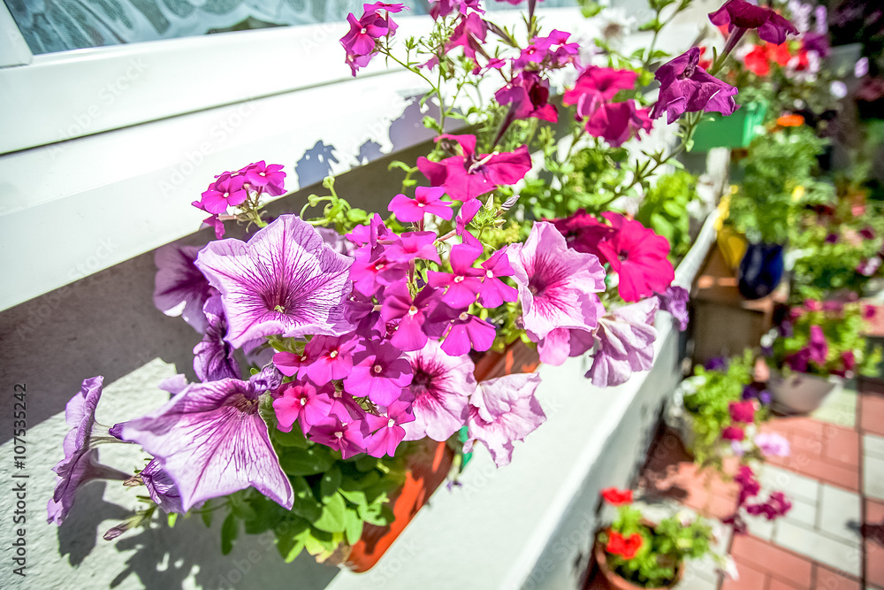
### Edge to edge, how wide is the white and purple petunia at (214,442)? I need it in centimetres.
9.3 cm

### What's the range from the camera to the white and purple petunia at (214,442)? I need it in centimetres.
28.1 cm

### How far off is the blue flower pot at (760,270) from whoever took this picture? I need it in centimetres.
113.9 cm

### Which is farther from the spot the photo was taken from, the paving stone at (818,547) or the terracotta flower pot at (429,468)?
the paving stone

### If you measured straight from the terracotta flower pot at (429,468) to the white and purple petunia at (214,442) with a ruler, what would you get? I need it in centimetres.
19.8 cm

